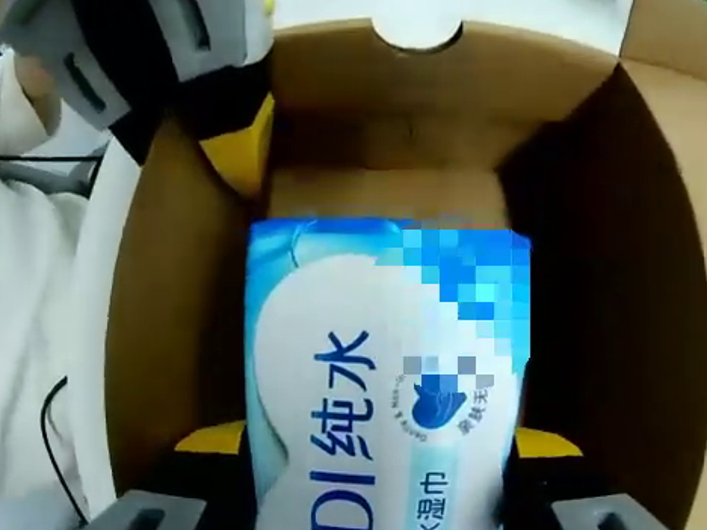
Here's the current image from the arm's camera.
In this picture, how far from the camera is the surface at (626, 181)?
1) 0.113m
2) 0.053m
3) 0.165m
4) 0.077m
4) 0.077m
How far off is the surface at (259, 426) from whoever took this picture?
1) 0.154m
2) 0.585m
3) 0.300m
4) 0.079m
4) 0.079m
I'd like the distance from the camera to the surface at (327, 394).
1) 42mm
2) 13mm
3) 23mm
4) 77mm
4) 77mm
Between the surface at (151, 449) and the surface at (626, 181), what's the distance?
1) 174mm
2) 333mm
1) 174mm
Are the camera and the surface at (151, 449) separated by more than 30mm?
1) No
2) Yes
2) Yes
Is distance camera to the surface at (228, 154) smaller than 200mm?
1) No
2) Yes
2) Yes
